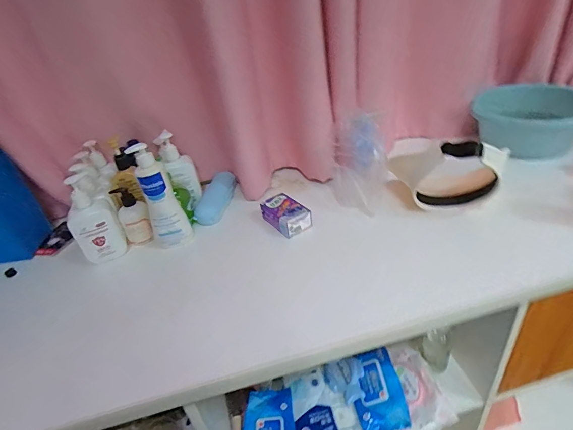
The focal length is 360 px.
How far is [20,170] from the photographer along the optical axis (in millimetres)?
766

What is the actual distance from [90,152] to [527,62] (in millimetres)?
1185

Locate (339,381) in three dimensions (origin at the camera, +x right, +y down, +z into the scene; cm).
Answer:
(13.4, 41.8, 91.7)

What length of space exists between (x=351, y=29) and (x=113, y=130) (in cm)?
60.1

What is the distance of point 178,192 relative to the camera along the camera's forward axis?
88.0 cm

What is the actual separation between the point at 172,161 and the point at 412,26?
690 mm

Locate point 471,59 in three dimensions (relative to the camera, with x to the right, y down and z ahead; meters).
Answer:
(0.499, -0.420, 0.986)

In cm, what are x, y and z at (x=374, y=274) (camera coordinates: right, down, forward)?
(21.4, 14.4, 88.9)

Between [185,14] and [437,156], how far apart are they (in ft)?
1.84

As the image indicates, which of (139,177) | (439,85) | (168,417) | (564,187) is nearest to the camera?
(139,177)

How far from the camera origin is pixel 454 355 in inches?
38.02

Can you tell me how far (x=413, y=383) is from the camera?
0.89 m

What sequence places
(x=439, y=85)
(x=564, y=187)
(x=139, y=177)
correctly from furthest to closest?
(x=439, y=85)
(x=564, y=187)
(x=139, y=177)

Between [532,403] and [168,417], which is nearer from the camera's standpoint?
[168,417]

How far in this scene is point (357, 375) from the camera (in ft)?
2.99

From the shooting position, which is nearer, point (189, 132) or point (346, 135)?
point (346, 135)

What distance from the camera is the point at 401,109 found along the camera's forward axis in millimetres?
1067

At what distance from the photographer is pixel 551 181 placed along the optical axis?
31.99 inches

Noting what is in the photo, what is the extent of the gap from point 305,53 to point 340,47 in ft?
0.31

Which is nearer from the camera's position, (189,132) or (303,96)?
(303,96)

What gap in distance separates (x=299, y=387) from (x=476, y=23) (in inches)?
40.23

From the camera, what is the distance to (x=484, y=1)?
891 millimetres

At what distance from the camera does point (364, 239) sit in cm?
87.1
